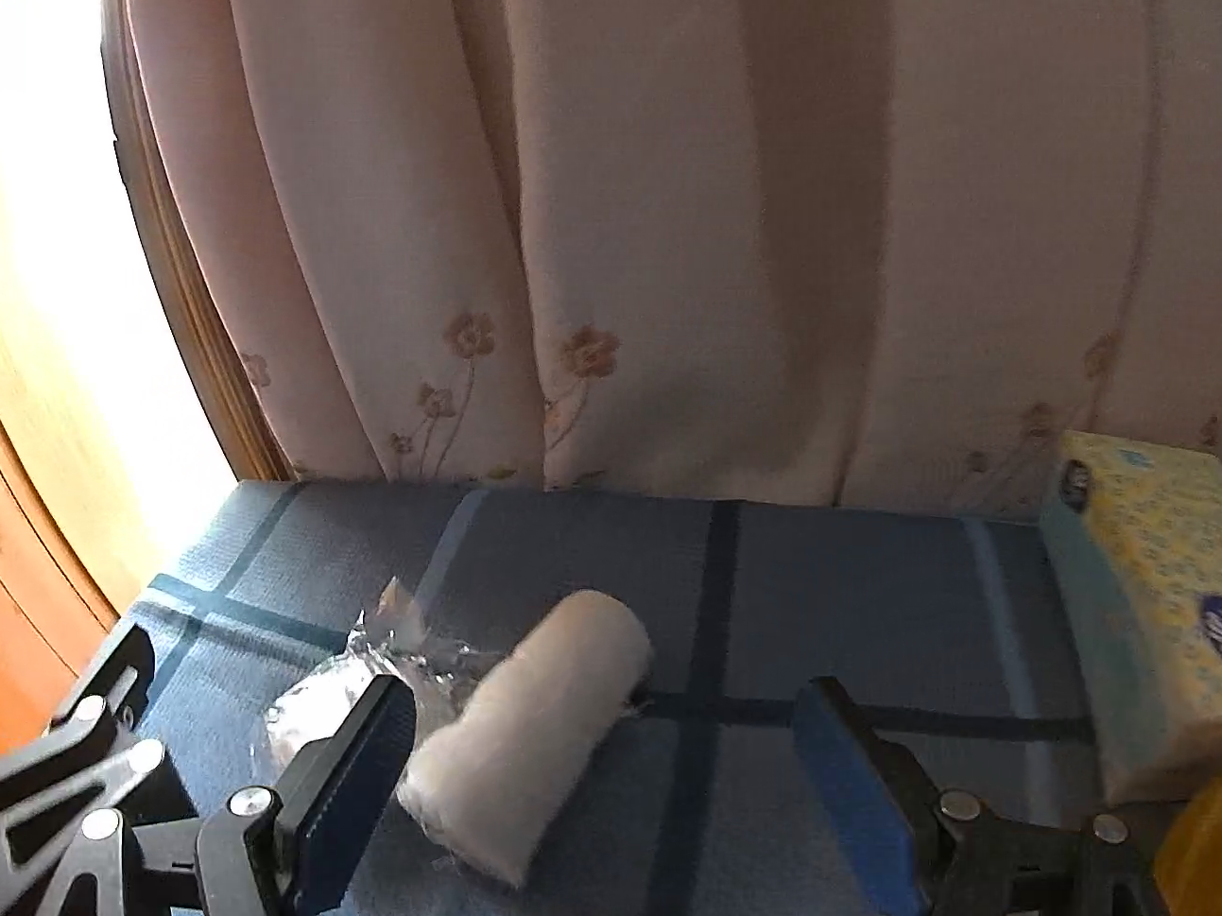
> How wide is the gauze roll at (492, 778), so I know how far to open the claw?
3.3 cm.
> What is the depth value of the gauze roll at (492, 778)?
12.5 cm.
